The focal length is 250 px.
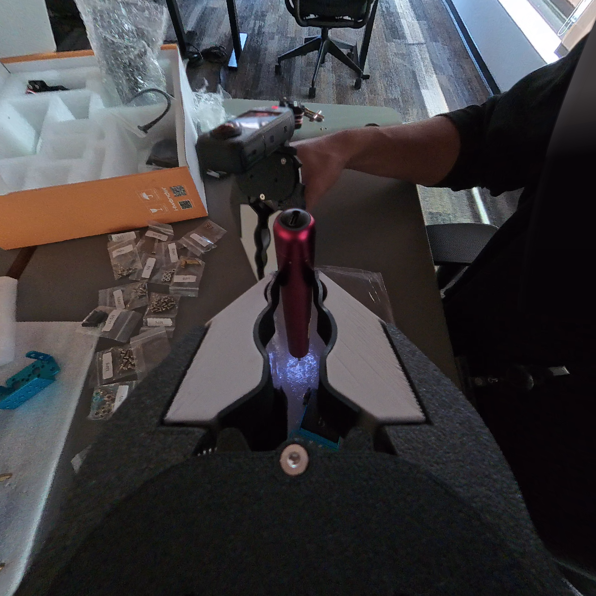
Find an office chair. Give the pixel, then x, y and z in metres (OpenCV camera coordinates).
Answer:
(325, 29), at (0.198, -1.914, 1.781)

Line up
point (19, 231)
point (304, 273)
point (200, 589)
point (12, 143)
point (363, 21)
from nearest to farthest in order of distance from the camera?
1. point (200, 589)
2. point (304, 273)
3. point (19, 231)
4. point (12, 143)
5. point (363, 21)

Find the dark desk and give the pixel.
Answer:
(371, 232)

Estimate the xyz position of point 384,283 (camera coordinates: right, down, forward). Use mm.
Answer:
(123, -20, 356)

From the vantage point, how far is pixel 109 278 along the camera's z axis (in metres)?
0.345

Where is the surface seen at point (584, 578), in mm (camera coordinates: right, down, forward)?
(309, 303, 269)

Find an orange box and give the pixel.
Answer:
[97,206]

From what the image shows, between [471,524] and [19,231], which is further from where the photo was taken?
[19,231]

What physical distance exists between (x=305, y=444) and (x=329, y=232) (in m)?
0.364

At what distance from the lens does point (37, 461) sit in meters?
0.251

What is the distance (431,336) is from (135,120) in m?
0.543

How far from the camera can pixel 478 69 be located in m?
2.122

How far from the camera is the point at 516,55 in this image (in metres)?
1.767

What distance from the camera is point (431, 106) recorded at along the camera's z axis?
6.149 ft

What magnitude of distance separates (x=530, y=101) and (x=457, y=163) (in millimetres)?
89

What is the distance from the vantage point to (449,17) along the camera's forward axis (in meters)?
2.546

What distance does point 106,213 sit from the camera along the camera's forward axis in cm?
34.2

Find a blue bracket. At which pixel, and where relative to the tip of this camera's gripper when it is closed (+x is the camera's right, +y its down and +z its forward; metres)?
(29, 377), offset (-0.303, 0.104, 0.129)

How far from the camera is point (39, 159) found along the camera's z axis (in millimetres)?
342

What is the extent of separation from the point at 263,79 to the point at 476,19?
2000 mm

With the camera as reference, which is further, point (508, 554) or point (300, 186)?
point (300, 186)

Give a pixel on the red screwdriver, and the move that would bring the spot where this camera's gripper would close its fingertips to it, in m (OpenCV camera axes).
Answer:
[295, 283], offset (-0.002, 0.006, -0.010)
